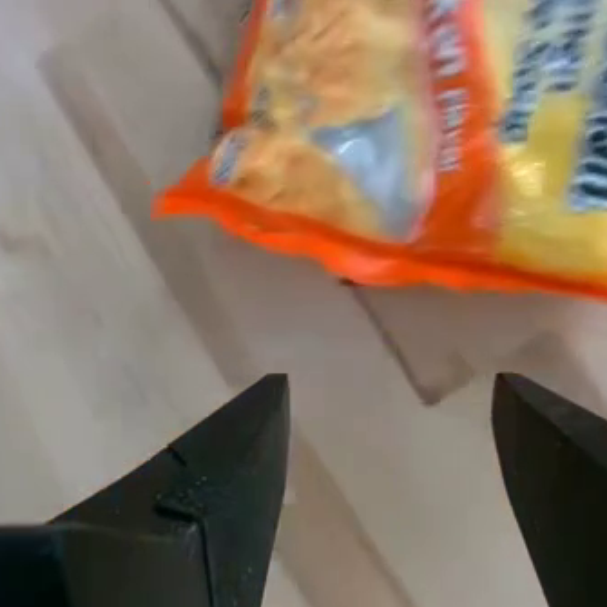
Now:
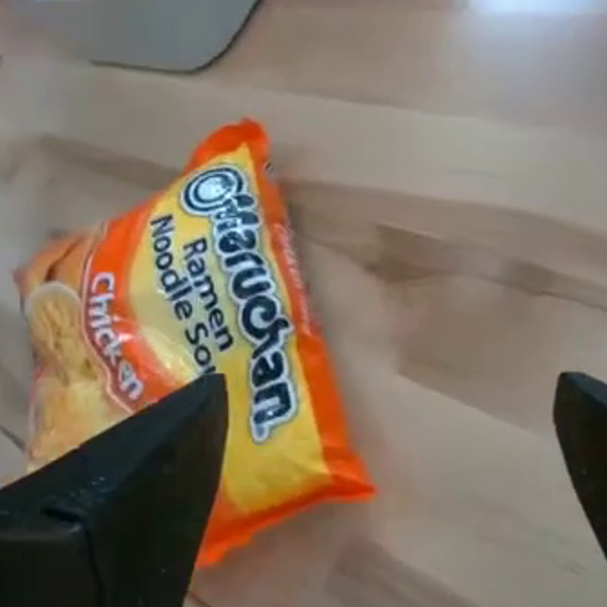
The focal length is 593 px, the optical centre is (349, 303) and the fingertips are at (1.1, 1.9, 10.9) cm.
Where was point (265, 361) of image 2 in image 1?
out of view
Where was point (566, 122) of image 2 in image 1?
out of view
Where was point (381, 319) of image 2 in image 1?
out of view
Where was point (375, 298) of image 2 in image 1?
out of view
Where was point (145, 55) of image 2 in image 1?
out of view
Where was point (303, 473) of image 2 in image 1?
[591, 264]
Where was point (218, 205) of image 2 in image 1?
out of view
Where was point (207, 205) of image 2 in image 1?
out of view
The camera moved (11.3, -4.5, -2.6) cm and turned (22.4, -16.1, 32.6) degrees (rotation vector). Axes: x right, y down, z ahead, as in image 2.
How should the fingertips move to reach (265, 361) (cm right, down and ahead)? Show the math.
Match in image 1: out of view, so can't triangulate
Depth by eye ~ 16.9 cm
Right of the camera = (x - centre x) * depth / focal length = (265 - 349) * 16.9 / 593 = -2.4 cm
Down from the camera = (y - centre y) * depth / focal length = (361 - 303) * 16.9 / 593 = 1.7 cm
From the fingertips = (right, down, depth) - fingertips = (-2.4, 1.7, 16.9) - (1.1, 1.9, 10.9) = (-3.5, -0.2, 6.0) cm
Between the fingers? no
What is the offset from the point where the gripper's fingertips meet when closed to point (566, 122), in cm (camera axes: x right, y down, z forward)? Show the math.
Match in image 1: out of view, so can't triangulate
Depth by eye ~ 18.3 cm
Right of the camera = (x - centre x) * depth / focal length = (566 - 349) * 18.3 / 593 = 6.7 cm
Down from the camera = (y - centre y) * depth / focal length = (122 - 303) * 18.3 / 593 = -5.6 cm
From the fingertips = (right, down, depth) - fingertips = (6.7, -5.6, 18.3) - (1.1, 1.9, 10.9) = (5.6, -7.5, 7.4) cm
Between the fingers? no
